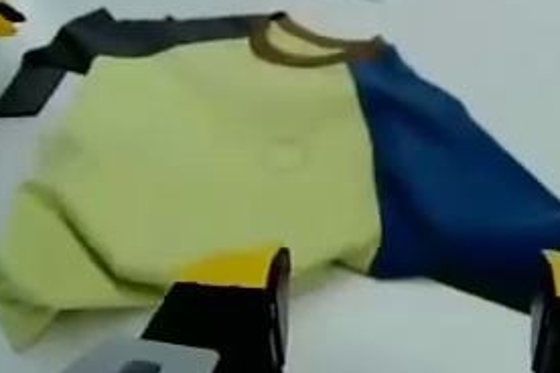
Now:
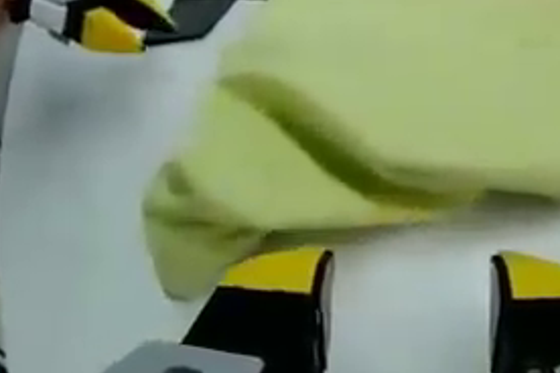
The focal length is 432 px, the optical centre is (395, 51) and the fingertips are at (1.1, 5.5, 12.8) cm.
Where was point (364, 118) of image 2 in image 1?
[114, 226]
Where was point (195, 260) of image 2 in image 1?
[22, 323]
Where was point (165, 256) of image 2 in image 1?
[4, 319]
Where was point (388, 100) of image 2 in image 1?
[138, 207]
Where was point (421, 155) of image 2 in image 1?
[148, 260]
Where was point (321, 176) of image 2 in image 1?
[91, 267]
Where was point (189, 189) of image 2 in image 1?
[6, 276]
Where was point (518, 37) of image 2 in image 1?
[265, 138]
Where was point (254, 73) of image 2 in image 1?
[43, 184]
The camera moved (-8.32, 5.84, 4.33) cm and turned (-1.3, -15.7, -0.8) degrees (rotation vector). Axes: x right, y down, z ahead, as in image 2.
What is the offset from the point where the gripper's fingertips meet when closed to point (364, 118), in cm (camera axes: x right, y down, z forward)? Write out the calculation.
Match in image 1: (114, 226)
Lens distortion: too large to triangulate
Depth ≈ 17.5 cm
Right of the camera = (x - centre x) × depth / focal length = (364 - 395) × 17.5 / 432 = -1.3 cm
Down from the camera = (y - centre y) × depth / focal length = (118 - 51) × 17.5 / 432 = 2.7 cm
From the fingertips = (right, down, depth) - fingertips = (-1.3, 2.7, 17.5) - (1.1, 5.5, 12.8) = (-2.4, -2.8, 4.7) cm
Would the fingertips close on that exact spot? no
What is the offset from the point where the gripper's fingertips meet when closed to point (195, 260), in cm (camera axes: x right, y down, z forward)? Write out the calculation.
Match in image 1: (22, 323)
Lens distortion: too large to triangulate
Depth ≈ 13.8 cm
Right of the camera ≈ -7.6 cm
Down from the camera ≈ 8.0 cm
From the fingertips = (right, down, depth) - fingertips = (-7.6, 8.0, 13.8) - (1.1, 5.5, 12.8) = (-8.7, 2.5, 1.0) cm
Would the fingertips close on that exact spot? no
